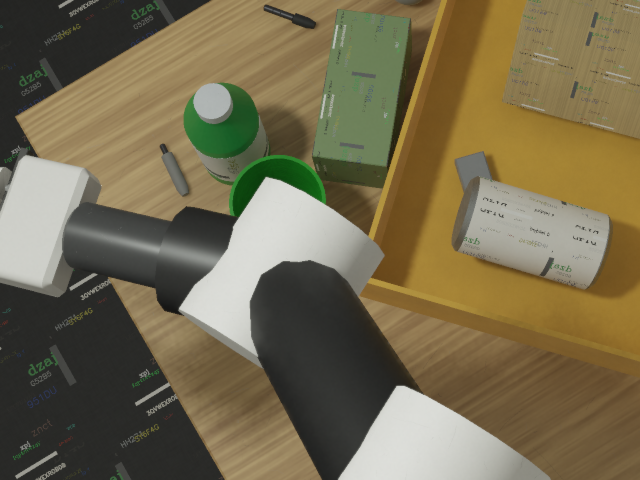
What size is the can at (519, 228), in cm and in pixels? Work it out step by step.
Physical size ≈ 12.9 cm
Edge pixels: (458, 210), (607, 255)
Apparent size = √((607 − 458)² + (255 − 210)²) = 156 px
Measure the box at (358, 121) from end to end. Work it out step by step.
Physical size ≈ 14.8 cm
Edge pixels: (348, 183), (376, 14)
Apparent size = √((376 − 348)² + (183 − 14)²) = 171 px
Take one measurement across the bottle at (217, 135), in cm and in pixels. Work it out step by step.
Physical size ≈ 5.9 cm
Edge pixels: (195, 148), (257, 113)
Apparent size = √((257 − 195)² + (148 − 113)²) = 71 px
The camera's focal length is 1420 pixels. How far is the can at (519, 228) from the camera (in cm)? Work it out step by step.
Depth = focal length × physical size / apparent size = 1420 × 12.9 / 156 = 117.4 cm
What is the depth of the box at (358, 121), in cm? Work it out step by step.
Depth = focal length × physical size / apparent size = 1420 × 14.8 / 171 = 122.9 cm
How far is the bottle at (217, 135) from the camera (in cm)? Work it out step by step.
Depth = focal length × physical size / apparent size = 1420 × 5.9 / 71 = 118.0 cm
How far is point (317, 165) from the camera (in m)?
1.215
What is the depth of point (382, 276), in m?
1.235
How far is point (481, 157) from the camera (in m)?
1.235
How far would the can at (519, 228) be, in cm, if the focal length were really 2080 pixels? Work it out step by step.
Depth = focal length × physical size / apparent size = 2080 × 12.9 / 156 = 172.0 cm
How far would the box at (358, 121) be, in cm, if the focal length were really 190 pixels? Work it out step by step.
Depth = focal length × physical size / apparent size = 190 × 14.8 / 171 = 16.4 cm
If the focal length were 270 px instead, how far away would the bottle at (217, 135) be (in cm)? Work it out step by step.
Depth = focal length × physical size / apparent size = 270 × 5.9 / 71 = 22.4 cm
